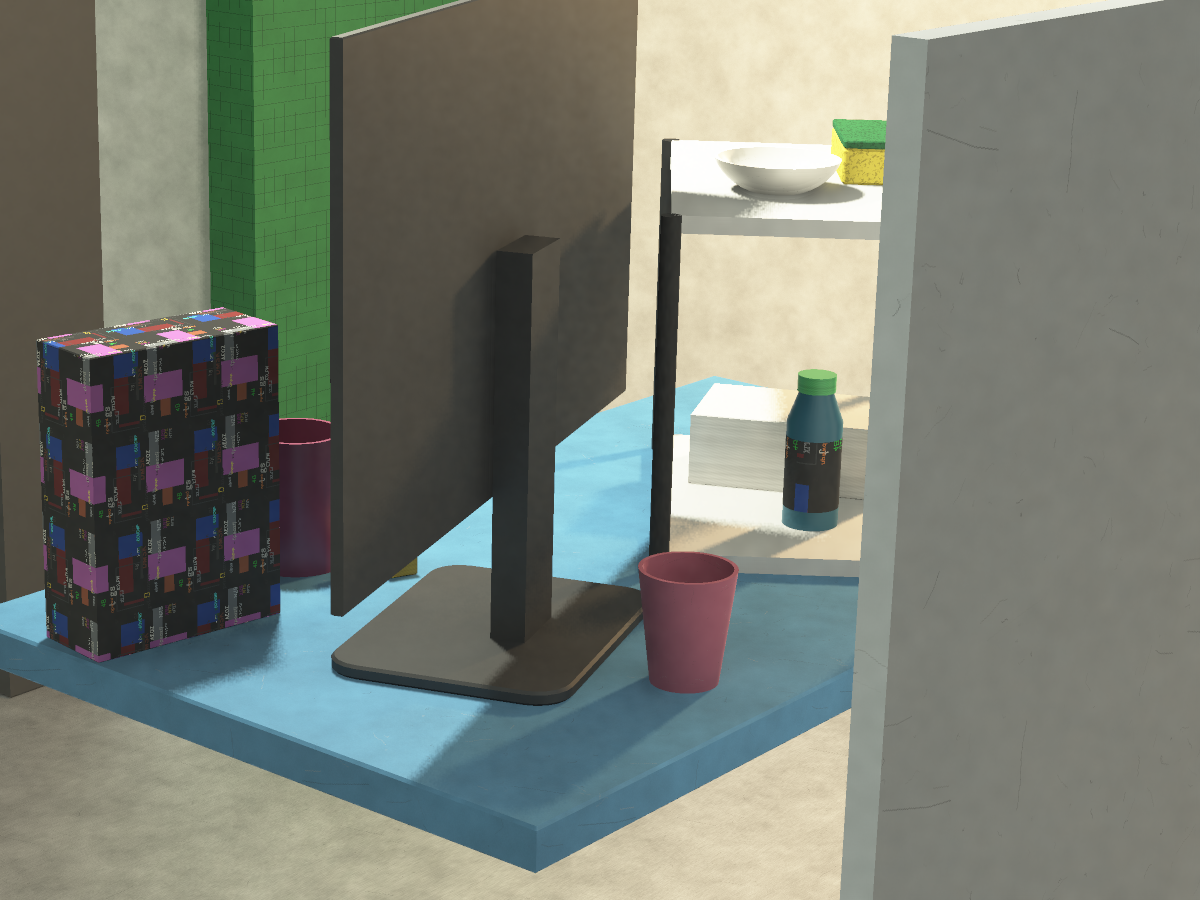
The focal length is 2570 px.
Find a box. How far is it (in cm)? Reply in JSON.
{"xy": [159, 480], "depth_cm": 171.6}
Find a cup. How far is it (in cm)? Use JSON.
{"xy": [686, 618], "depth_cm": 167.1}
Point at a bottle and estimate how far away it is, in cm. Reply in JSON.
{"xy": [813, 454], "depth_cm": 196.7}
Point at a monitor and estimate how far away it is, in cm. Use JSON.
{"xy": [473, 330], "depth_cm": 165.6}
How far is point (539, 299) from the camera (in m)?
1.692
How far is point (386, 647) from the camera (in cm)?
173.1
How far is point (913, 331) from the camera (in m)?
1.250
